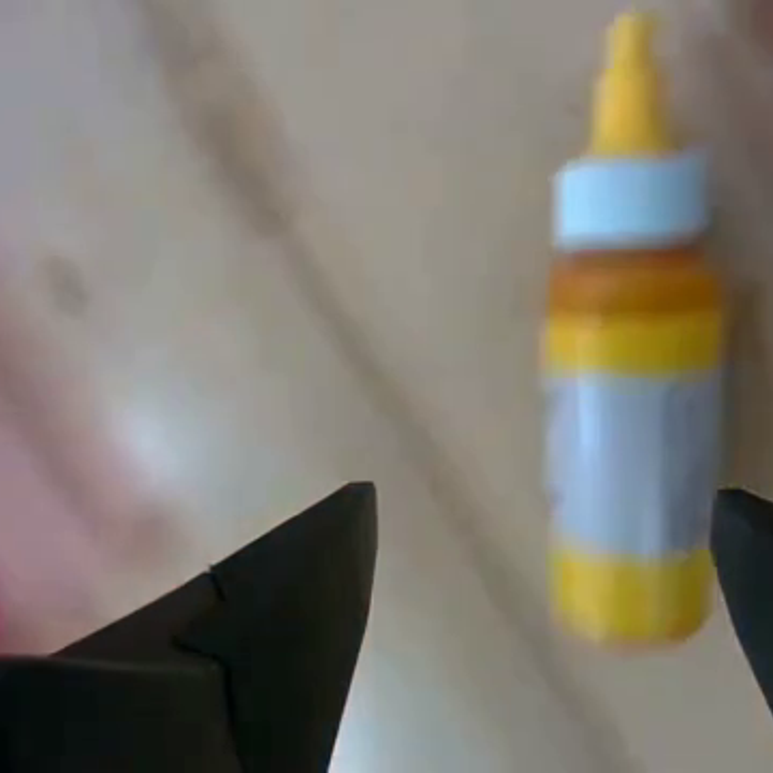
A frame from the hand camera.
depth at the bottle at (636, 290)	0.12 meters
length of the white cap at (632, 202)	0.03 meters
